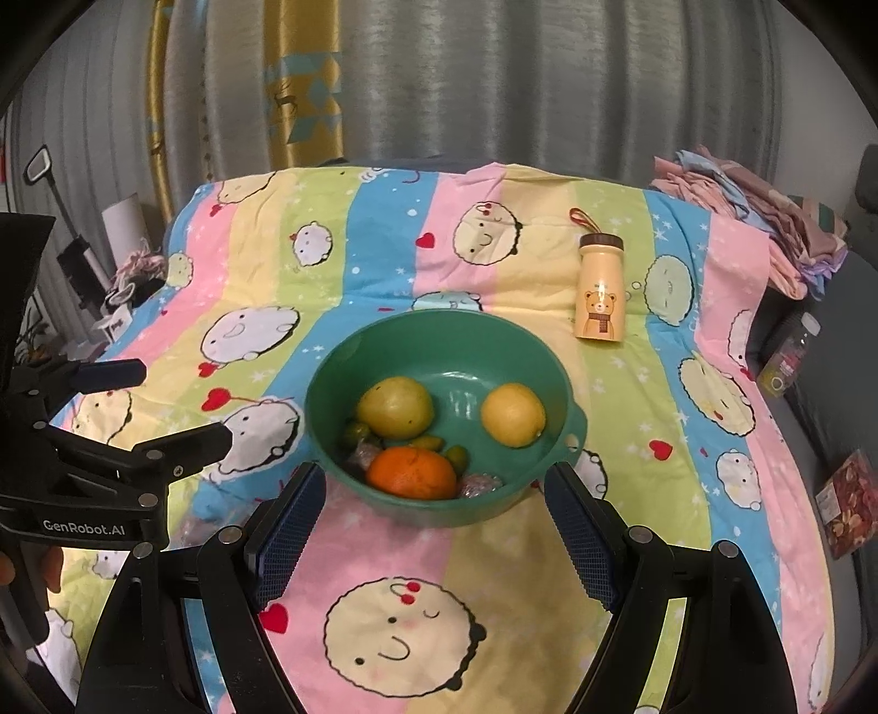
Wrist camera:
**Is the width of the lemon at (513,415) smaller than 2 centimetres? (yes/no)**
No.

**In the camera's frame, what displacement brings the green bowl at (459,353) to where the lemon at (513,415) is? Give left/right, up/down and forward/back. [cm] Count right and up and forward as positive.**
[4.1, -5.5, -6.9]

